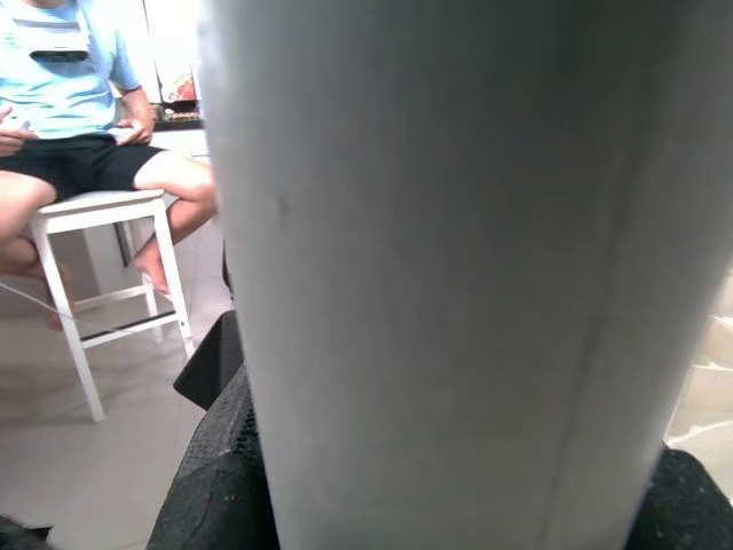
What is the distance between the camera and the spot at (567, 429)?
Answer: 2.1 inches
What's the depth of the spot at (722, 503) in this frame?
Answer: 2.5 inches
Is the spot at (635, 67) out past 2 inches from the camera?
Answer: no
How far away does the spot at (725, 64) sit from the point where this was shot?
Answer: 1.6 inches
Where along the depth axis is the spot at (430, 272), counting from the camera?
Answer: 1.8 inches
What's the distance to the spot at (589, 470) from the camera position?
Answer: 2.2 inches
I want to know how far the spot at (321, 147) is from the camera.
Answer: 1.7 inches
